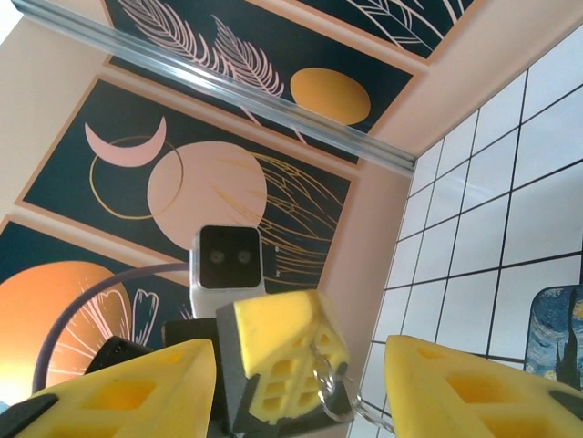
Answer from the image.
Query: camera to the spot at pixel column 523, row 180 distance pls
Roughly is fine. Spell it out.
Result: Seventeen inches.
Query: camera to the spot at pixel column 69, row 171 distance pls
Roughly is fine. Spell it out.
Result: Twenty-nine inches.
Query: camera to the spot at pixel column 98, row 101 distance pls
Roughly is fine. Spell it out.
Result: Thirty inches.
Query: camera to the spot at pixel column 191, row 52 distance pls
Roughly is fine. Spell it out.
Result: Thirty inches.
Query: camera to the spot at pixel column 500, row 393 distance pls
Roughly is fine. Spell it out.
Result: Three inches.
Query: camera to the spot at pixel column 347, row 97 distance pls
Roughly is fine. Spell it out.
Result: Twenty-nine inches.
Query: Measure the spot at pixel column 73, row 397 to the spot at pixel column 191, row 52, straight line. Roughly is fine. Spell it out.
Result: Thirty-three inches.
